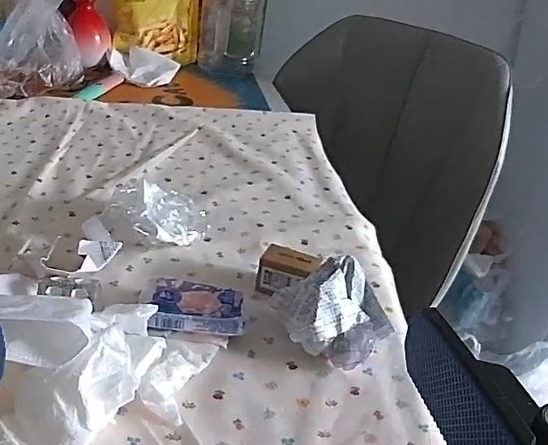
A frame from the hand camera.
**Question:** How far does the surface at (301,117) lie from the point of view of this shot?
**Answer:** 75.8 centimeters.

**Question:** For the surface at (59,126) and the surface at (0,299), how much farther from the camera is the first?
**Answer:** 38.1 centimeters.

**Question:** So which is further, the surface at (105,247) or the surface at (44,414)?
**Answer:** The surface at (105,247).

